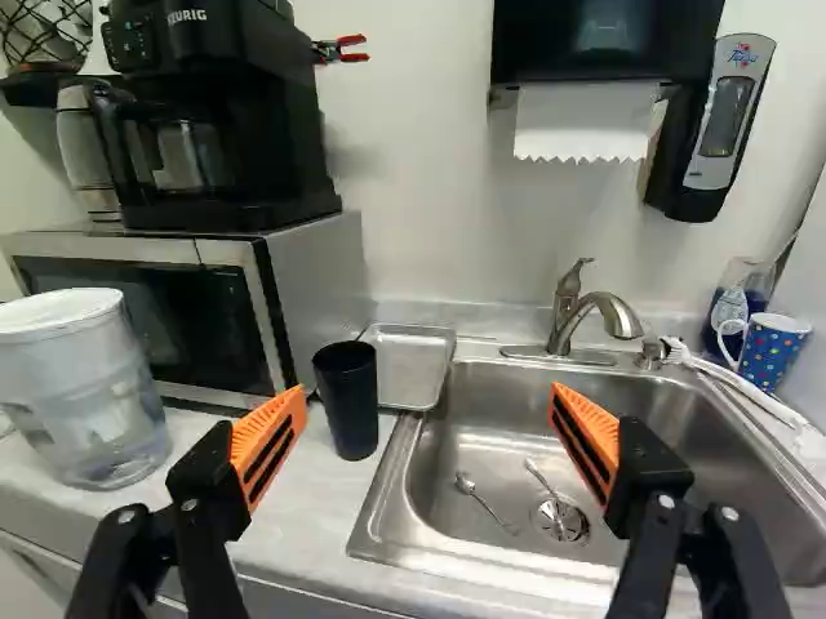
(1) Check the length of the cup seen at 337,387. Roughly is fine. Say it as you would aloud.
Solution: Eighteen centimetres.
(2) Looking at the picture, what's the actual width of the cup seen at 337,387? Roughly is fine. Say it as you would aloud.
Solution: Eight centimetres.
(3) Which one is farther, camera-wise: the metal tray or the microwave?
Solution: The metal tray.
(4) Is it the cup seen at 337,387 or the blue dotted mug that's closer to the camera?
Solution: The cup.
